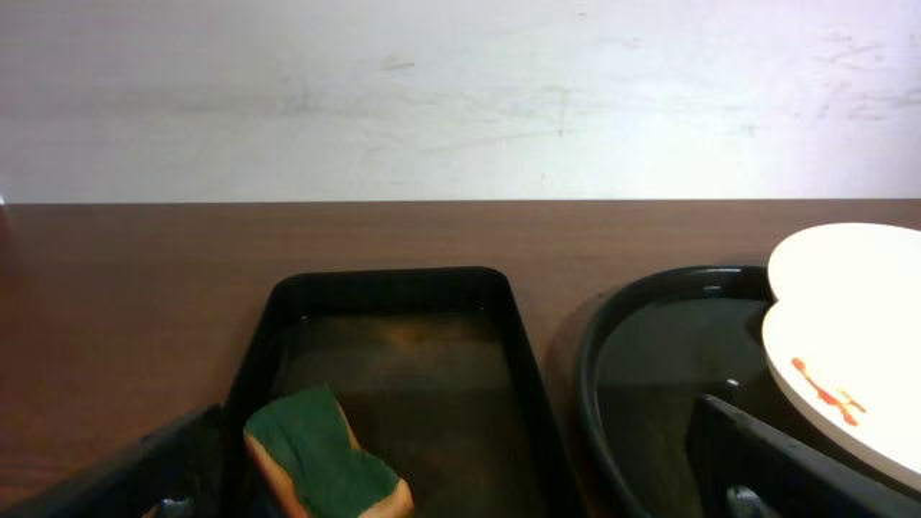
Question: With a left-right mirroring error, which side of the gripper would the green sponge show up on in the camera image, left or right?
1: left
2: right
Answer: 2

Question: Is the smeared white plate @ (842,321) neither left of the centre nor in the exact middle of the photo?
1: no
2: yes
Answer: 2

